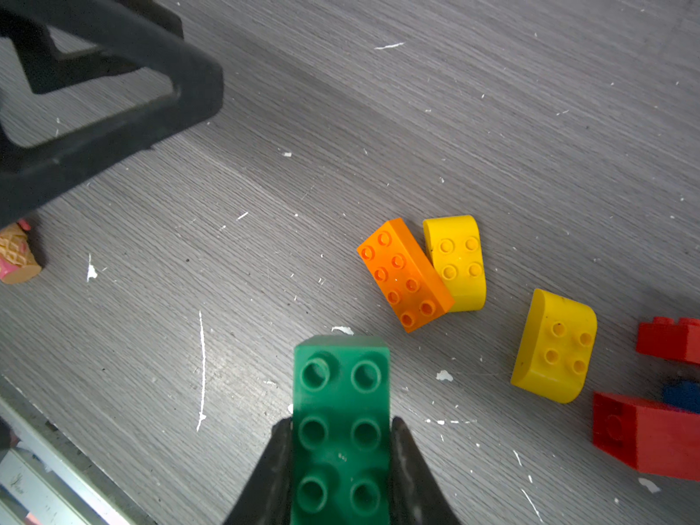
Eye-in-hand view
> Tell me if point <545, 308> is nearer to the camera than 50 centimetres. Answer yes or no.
Yes
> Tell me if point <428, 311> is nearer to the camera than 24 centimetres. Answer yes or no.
Yes
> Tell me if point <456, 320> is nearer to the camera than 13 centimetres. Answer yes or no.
No
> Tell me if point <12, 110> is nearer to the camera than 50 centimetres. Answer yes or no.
Yes
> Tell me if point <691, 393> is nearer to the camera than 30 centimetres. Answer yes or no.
Yes
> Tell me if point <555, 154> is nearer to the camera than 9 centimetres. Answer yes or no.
No
